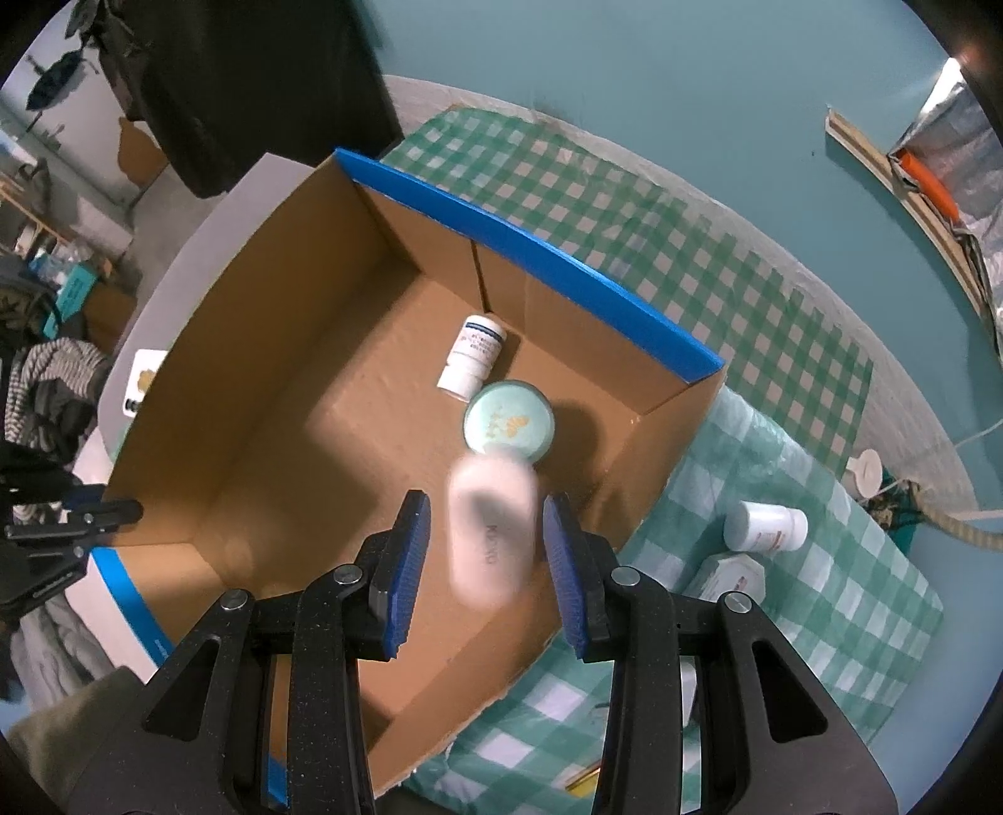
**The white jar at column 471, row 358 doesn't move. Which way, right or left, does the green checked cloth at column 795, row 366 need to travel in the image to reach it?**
left

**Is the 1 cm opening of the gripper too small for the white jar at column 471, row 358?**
yes

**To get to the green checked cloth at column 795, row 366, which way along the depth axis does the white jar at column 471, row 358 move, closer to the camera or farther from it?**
farther

